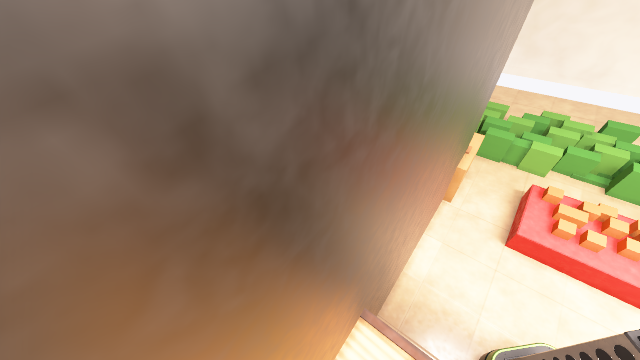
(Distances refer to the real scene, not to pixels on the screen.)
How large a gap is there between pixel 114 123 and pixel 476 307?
248.6 centimetres

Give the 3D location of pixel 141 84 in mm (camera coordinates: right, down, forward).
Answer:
(-81, -43, 112)

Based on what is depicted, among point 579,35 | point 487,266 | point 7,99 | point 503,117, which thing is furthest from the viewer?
point 579,35

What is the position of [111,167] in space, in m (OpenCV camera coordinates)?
(-0.098, -0.006, 0.116)

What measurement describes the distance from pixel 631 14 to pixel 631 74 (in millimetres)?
767

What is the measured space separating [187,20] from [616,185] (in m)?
3.66

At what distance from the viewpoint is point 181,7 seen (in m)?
0.11

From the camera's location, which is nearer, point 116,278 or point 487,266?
point 116,278

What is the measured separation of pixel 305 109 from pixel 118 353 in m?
0.22

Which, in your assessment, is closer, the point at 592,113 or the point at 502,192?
the point at 502,192

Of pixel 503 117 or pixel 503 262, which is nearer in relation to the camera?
pixel 503 262

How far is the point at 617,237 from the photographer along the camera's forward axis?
1.95 meters

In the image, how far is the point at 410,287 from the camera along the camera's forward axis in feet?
6.87

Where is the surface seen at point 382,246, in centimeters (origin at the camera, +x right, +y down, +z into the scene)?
(20.6, 22.0, 81.3)

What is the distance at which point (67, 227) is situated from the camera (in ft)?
0.37

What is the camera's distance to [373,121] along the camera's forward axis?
13.18 inches

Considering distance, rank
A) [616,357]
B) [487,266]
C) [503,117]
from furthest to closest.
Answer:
[503,117]
[487,266]
[616,357]

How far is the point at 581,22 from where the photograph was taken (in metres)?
3.25

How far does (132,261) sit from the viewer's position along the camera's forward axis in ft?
0.47

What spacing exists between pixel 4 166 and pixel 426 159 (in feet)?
2.76

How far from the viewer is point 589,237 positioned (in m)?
1.89

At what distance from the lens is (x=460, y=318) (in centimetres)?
190.6

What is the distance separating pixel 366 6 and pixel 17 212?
0.857ft
